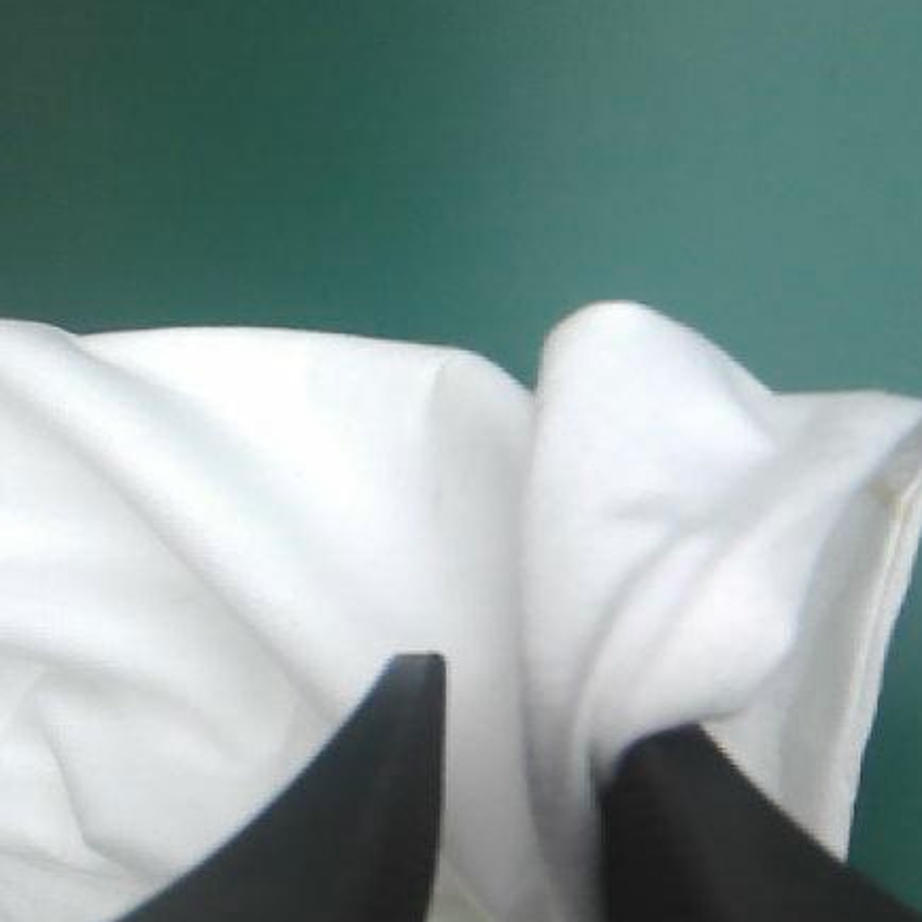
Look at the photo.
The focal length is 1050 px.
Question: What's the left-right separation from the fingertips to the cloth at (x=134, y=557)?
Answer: 7 cm left

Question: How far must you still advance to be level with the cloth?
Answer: 7 cm

